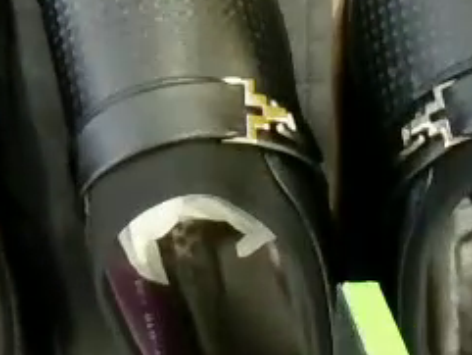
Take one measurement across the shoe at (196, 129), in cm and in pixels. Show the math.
Physical size ≈ 7.3 cm
Edges: (73, 154), (298, 109)
Apparent size = √((298 - 73)² + (154 - 109)²) = 229 px
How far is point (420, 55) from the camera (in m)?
0.229
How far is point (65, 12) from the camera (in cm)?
24.3
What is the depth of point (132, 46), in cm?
22.3
